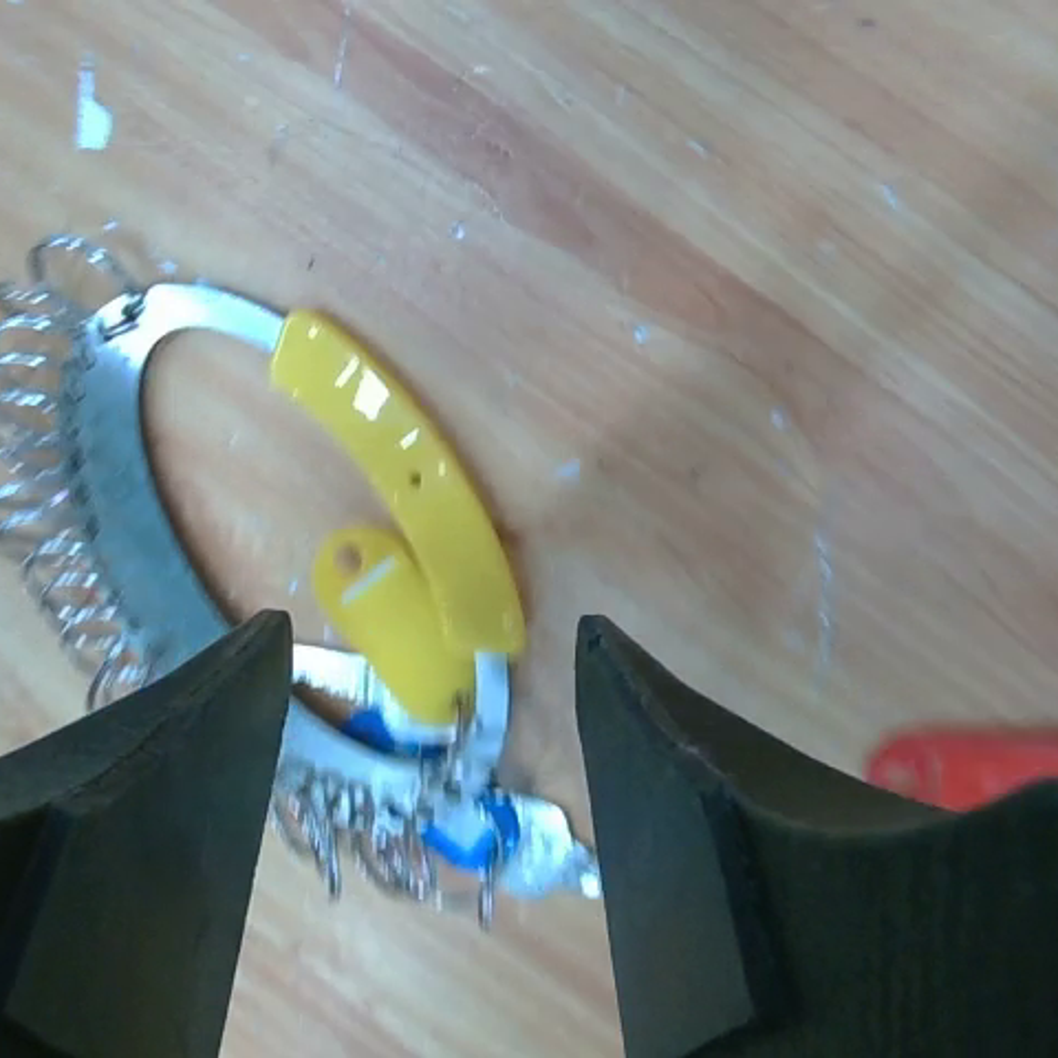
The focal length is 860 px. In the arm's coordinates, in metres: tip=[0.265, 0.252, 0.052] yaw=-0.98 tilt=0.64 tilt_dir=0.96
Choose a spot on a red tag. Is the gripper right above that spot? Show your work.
Red tag: pixel (1003, 768)
Spot straight below the gripper: (473, 581)
Error right in the picture ≈ 0.104 m
Error up in the picture ≈ -0.029 m
Picture right, in the arm's axes = (cos(yaw), sin(yaw)) = (cos(-0.98), sin(-0.98)) = (0.557, -0.830)
Picture up, in the arm's axes = (-sin(yaw), cos(yaw)) = (0.830, 0.557)
Move = error right · picture right + error up · picture up = 0.104 · (0.557, -0.830) + (-0.029) · (0.830, 0.557) = (0.034, -0.102) m
New position = tip + move = (0.265, 0.252) + (0.034, -0.102) = (0.299, 0.150) m
Distance to move = √(0.034² + (-0.102)²) = 0.108 m
Lined up (within 0.02 m)? 0.108 ≥ 0.02, so no
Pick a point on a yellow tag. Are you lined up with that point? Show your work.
Yellow tag: pixel (375, 622)
Spot straight below the gripper: (473, 581)
Error right in the picture ≈ -0.021 m
Error up in the picture ≈ -0.012 m
Picture right, in the arm's axes = (cos(yaw), sin(yaw)) = (cos(-0.98), sin(-0.98)) = (0.557, -0.830)
Picture up, in the arm's axes = (-sin(yaw), cos(yaw)) = (0.830, 0.557)
Move = error right · picture right + error up · picture up = -0.021 · (0.557, -0.830) + (-0.012) · (0.830, 0.557) = (-0.022, 0.011) m
New position = tip + move = (0.265, 0.252) + (-0.022, 0.011) = (0.243, 0.263) m
Distance to move = √((-0.022)² + 0.011²) = 0.025 m
Lined up (within 0.02 m)? 0.025 ≥ 0.02, so no
